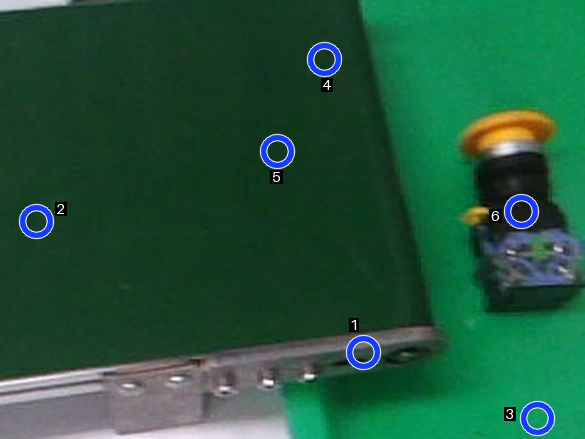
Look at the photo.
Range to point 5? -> 34.0 cm
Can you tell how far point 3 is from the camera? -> 37.3 cm
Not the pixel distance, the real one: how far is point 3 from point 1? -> 9.9 cm
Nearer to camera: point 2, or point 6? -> Point 2
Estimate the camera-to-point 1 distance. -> 31.0 cm
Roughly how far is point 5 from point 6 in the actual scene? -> 10.4 cm
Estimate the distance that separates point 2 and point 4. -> 12.2 cm
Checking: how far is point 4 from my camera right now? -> 36.0 cm
